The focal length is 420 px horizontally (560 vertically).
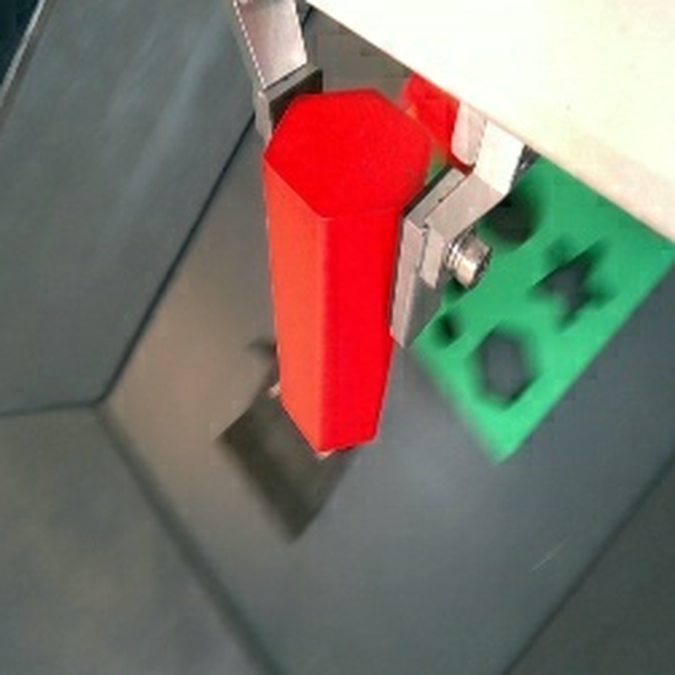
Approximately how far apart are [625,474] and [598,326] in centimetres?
11.2

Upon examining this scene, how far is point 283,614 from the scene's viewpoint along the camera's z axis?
0.466 meters

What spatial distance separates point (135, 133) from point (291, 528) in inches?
14.65

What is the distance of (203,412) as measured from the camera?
0.509 m

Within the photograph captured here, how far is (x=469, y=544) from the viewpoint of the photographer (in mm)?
410

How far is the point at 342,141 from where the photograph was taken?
0.132 m

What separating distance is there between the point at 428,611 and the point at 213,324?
338mm

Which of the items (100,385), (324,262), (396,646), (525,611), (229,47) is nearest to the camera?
(324,262)

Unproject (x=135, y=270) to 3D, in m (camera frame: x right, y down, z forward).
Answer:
(-0.250, -0.062, 0.513)

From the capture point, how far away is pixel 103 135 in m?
0.462

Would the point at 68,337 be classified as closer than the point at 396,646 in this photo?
No

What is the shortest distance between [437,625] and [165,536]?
32.1 cm

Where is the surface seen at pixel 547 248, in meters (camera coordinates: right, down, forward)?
(0.177, -0.056, 0.354)

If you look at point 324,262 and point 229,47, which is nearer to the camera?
point 324,262

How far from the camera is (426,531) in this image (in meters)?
0.422

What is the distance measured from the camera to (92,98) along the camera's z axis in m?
0.449

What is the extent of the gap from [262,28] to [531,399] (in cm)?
31.4

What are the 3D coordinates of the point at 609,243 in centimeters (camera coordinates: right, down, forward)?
(22.0, -5.7, 34.1)

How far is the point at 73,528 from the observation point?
19.08 inches

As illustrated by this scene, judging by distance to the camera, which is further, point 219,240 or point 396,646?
point 219,240

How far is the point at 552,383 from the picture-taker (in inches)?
13.72

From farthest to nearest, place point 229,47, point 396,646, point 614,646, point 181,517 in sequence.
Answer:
point 181,517 > point 229,47 > point 396,646 > point 614,646

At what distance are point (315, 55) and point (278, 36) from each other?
0.395 metres
